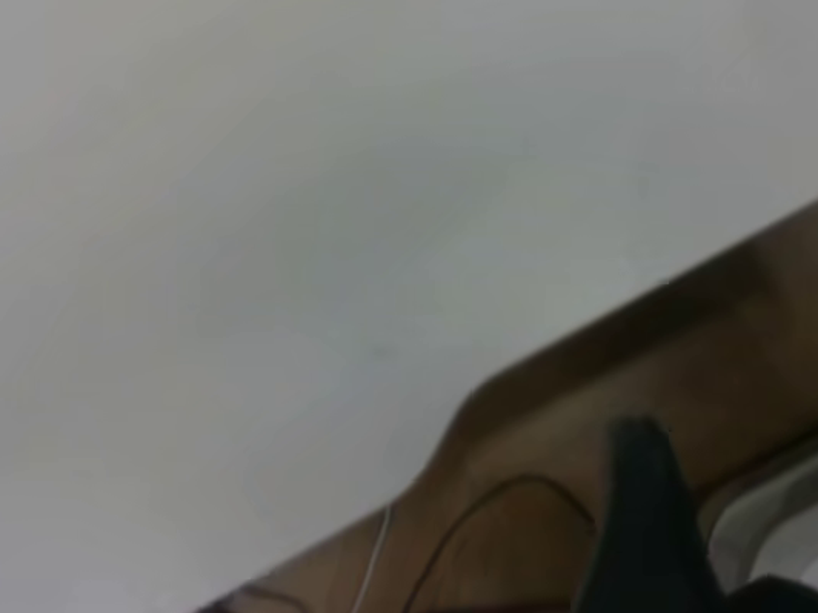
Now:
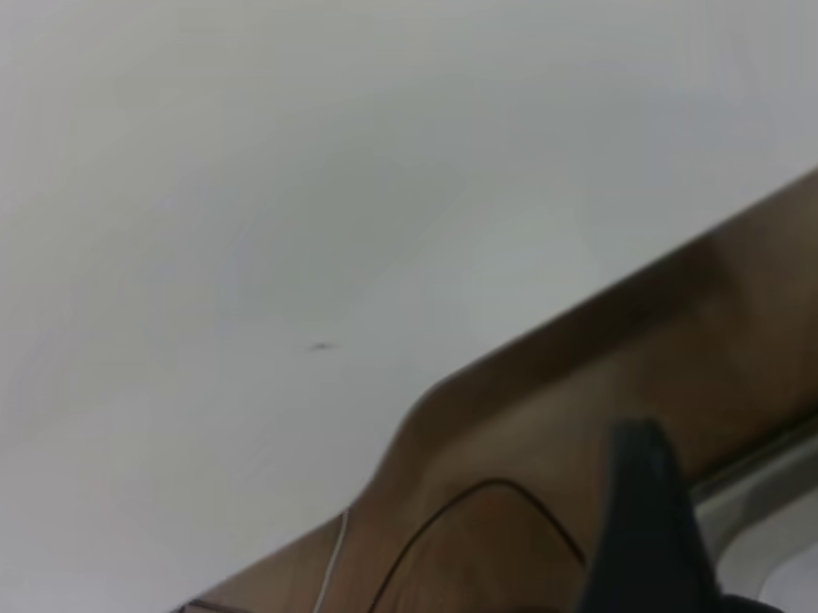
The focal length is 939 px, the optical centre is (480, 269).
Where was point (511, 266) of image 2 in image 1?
[555, 267]
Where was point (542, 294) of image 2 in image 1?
[585, 294]
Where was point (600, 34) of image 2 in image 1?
[646, 39]
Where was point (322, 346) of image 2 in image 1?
[370, 342]
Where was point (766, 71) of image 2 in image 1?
[811, 77]
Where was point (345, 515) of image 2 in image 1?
[388, 508]
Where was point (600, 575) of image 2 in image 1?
on the gripper
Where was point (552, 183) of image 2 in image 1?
[597, 186]
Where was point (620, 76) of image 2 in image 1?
[665, 80]
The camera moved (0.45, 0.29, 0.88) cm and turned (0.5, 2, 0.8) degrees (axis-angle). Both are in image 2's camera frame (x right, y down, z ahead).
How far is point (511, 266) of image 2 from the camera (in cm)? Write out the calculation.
In image 1: (555, 267)
Lens distortion: small
With the camera's turn undone = (555, 267) rotated by (-0.5, -2, -0.8) degrees = (522, 274)
Shift in x = 522 − 511 = 11 px
Pixels from centre = 522 − 480 = 42 px
Depth = (focal length × move right − pixels from centre × move ahead) / shift = (939 × 0.45 − 42 × 0.88) / 11 = (422.55 − 36.96) / 11 = 385.59 / 11 = 35.1 cm
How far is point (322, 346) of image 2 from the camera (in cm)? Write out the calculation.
In image 1: (370, 342)
Lens distortion: small
With the camera's turn undone = (370, 342) rotated by (-0.5, -2, -0.8) degrees = (338, 352)
Shift in x = 338 − 322 = 16 px
Pixels from centre = 338 − 480 = -142 px
Depth = (focal length × move right − pixels from centre × move ahead) / shift = (939 × 0.45 − (-142) × 0.88) / 16 = (422.55 − (-124.96)) / 16 = 547.51 / 16 = 34.2 cm
